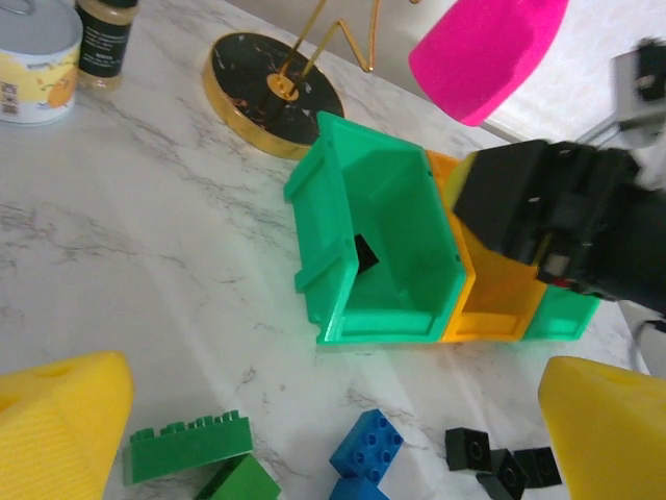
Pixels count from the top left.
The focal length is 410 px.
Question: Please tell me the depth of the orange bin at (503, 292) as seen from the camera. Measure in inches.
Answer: approx. 16.9 in

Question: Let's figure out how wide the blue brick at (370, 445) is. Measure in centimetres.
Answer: approx. 3.5 cm

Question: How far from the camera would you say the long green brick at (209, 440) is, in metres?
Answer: approx. 0.222 m

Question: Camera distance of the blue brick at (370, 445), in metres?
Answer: approx. 0.280 m

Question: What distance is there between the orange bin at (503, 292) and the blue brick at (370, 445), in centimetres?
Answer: approx. 23.3 cm

